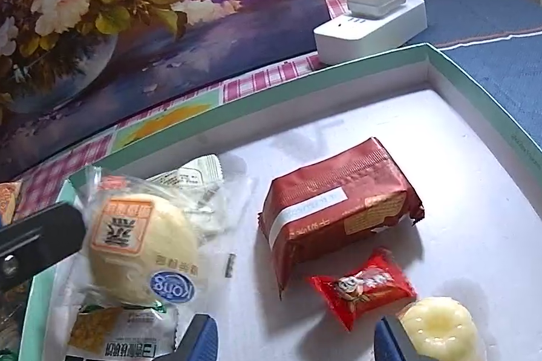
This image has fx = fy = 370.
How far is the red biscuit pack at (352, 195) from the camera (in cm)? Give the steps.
True size: about 7.1 cm
Edge pixels: (267, 240), (401, 171)
Size in the image = sqrt((401 - 267)^2 + (240 - 171)^2) = 151 px
Depth = focal length * true size / size in the image = 370 * 7.1 / 151 = 17.4 cm
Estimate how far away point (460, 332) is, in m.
0.107
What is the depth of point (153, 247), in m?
0.151
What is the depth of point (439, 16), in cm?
31.8
